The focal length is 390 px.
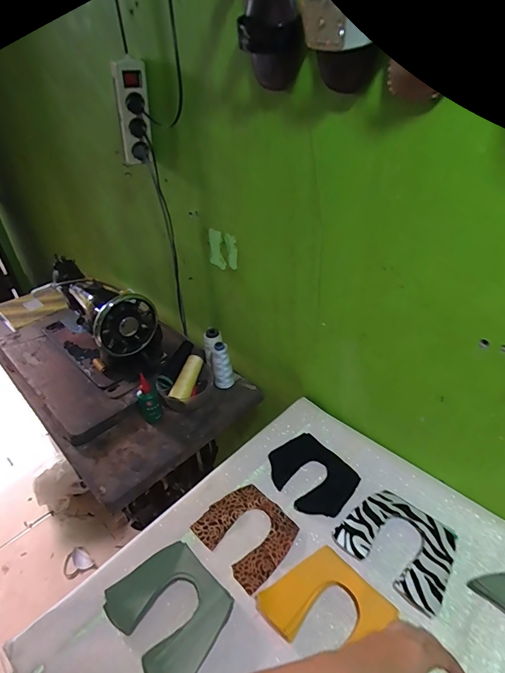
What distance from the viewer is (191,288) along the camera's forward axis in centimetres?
101.4

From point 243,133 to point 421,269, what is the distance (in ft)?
1.239

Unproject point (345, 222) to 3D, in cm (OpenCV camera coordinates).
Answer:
(14.0, -17.1, 58.6)

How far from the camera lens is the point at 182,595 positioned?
0.568m

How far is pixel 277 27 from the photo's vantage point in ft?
1.647

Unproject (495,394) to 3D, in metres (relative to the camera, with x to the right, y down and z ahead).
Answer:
(0.324, 0.077, 0.523)

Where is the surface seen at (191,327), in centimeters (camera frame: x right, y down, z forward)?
(-17.2, -2.5, 110.2)

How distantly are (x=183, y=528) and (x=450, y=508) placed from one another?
1.417ft

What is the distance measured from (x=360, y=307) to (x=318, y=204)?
0.177 m

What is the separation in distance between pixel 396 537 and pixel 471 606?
11.6cm

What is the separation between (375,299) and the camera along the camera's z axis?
2.003 feet

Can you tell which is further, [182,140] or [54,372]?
[54,372]

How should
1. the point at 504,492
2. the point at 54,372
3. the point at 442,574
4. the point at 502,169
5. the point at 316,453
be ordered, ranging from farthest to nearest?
1. the point at 54,372
2. the point at 316,453
3. the point at 504,492
4. the point at 442,574
5. the point at 502,169

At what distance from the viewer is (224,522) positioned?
0.638 metres

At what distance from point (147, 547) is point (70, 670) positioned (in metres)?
0.162

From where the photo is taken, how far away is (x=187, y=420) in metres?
0.847

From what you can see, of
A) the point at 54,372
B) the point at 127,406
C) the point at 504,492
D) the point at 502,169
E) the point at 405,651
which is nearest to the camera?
the point at 405,651

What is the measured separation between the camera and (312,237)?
646mm

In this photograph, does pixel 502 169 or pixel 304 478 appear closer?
pixel 502 169

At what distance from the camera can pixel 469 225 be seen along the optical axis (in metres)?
0.452

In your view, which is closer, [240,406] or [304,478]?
[304,478]

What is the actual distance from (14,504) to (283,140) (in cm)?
170.3

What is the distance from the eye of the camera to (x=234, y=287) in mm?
891
